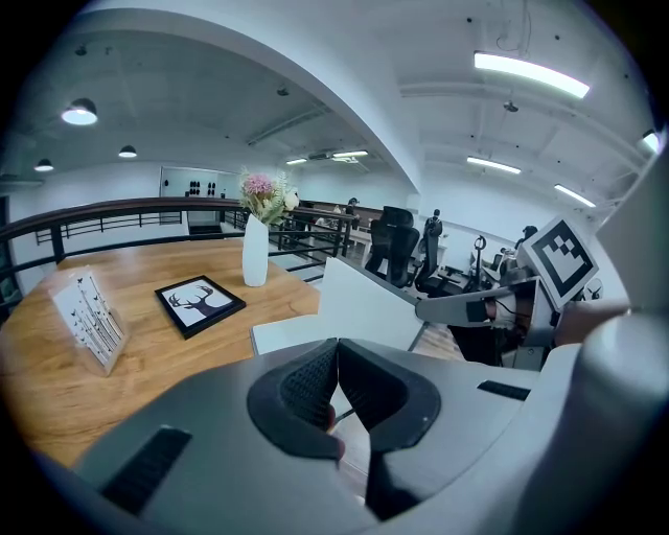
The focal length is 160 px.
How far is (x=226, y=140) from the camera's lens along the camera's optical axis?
149.94 inches

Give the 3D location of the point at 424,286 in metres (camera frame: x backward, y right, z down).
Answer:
(-1.721, 1.061, 0.271)

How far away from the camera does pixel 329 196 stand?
587.4cm

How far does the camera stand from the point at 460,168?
11.120 feet

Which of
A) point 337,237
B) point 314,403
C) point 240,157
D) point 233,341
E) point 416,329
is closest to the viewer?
point 314,403

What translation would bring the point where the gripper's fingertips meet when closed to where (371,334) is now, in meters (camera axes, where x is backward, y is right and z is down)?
(-0.114, 0.047, 0.054)

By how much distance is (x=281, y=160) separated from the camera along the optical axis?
19.047 feet

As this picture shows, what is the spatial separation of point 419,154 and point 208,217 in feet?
22.231

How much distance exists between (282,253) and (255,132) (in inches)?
209.31

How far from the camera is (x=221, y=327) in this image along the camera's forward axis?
10.26 inches

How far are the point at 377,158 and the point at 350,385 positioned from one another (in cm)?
578.7

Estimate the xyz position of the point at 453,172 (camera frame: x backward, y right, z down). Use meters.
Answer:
(-3.539, 3.368, -2.614)

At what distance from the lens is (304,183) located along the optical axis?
20.709 ft

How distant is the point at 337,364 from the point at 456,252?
5172 mm

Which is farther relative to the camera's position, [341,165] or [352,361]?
[341,165]

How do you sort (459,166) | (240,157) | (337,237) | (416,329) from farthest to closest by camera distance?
(240,157)
(459,166)
(337,237)
(416,329)

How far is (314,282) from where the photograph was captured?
6.599 ft

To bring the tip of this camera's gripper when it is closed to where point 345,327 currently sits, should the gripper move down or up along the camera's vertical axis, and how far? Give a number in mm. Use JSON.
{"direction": "down", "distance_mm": 59}

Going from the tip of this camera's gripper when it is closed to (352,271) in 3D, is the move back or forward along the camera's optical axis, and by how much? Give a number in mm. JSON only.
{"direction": "forward", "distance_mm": 138}

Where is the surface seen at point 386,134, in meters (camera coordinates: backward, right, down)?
(-1.932, 0.767, -1.963)

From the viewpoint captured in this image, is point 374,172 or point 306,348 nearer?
point 306,348

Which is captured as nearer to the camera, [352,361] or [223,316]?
[352,361]

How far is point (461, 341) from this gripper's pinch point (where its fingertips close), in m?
0.146

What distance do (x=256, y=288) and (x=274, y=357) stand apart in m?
0.401

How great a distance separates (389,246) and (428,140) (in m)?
3.679

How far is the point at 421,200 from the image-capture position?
4194 millimetres

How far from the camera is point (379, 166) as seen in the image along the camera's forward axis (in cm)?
469.5
